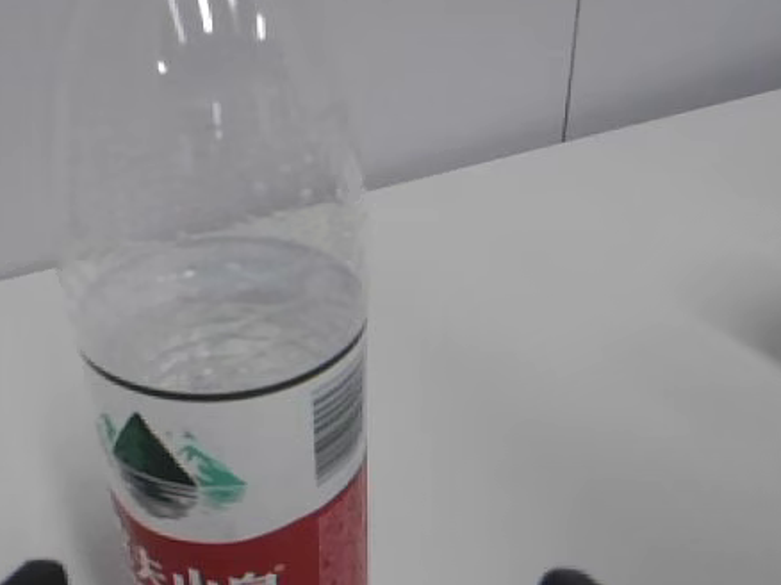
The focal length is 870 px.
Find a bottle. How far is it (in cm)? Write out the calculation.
Location: (213, 279)
Endpoints: (86, 368), (362, 364)
Size in pixels = sqrt((362 - 86)^2 + (368 - 364)^2) = 276 px
Physical size: about 5.3 cm
Depth = focal length * physical size / size in pixels = 870 * 5.3 / 276 = 16.7 cm
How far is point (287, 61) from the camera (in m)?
0.47
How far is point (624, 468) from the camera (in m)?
0.31
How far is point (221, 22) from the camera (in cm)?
44.7
